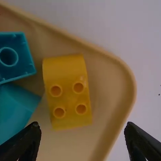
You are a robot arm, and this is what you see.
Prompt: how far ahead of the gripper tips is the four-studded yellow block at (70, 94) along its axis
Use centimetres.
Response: Around 1.3 centimetres to go.

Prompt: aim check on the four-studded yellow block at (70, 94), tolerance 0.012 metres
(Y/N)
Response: N

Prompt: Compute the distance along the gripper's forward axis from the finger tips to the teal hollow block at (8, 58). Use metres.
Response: About 0.022 metres along the axis.

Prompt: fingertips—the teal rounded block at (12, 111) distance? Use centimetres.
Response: That's about 5.1 centimetres.

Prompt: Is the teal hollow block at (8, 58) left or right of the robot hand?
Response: For the teal hollow block at (8, 58), it's left.

